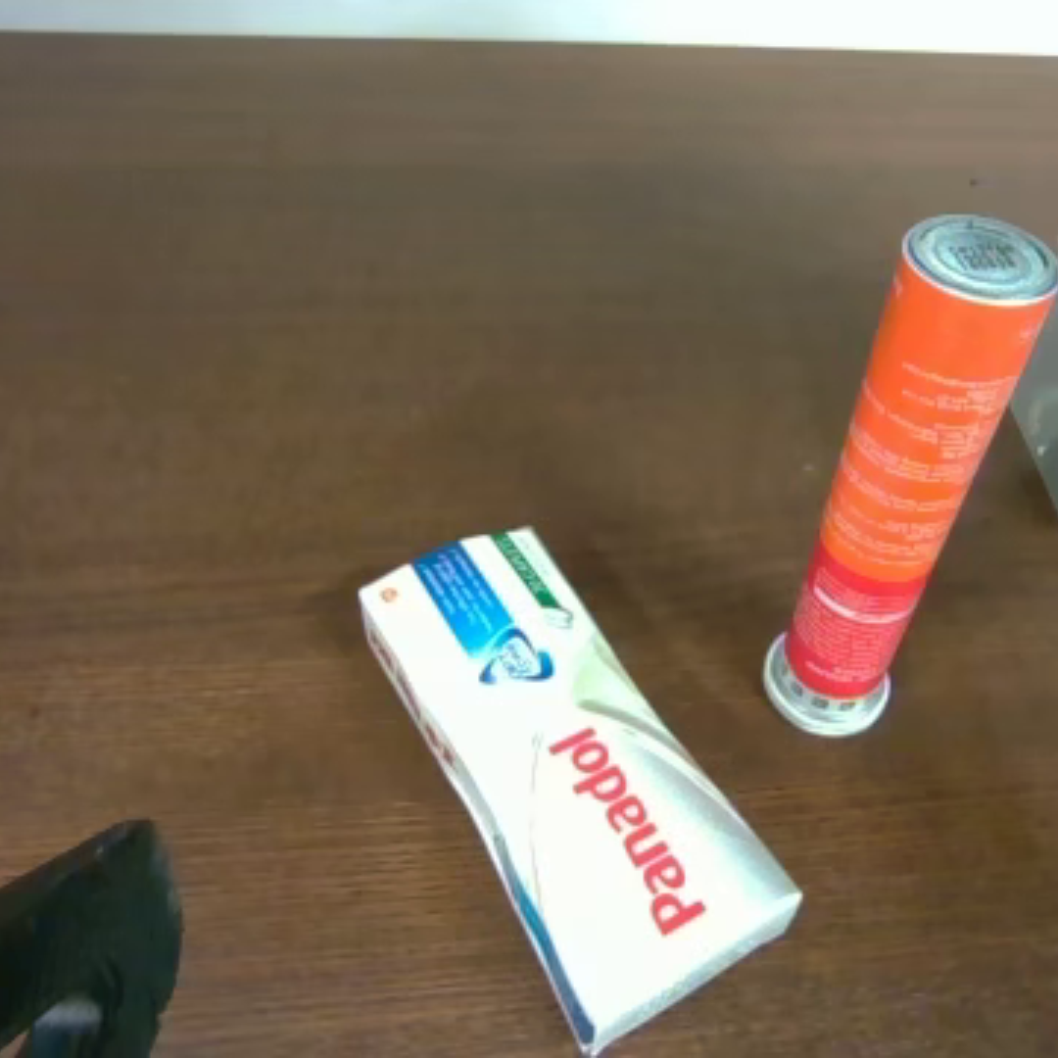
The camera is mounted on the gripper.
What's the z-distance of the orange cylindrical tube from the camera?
160 mm
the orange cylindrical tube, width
26 mm
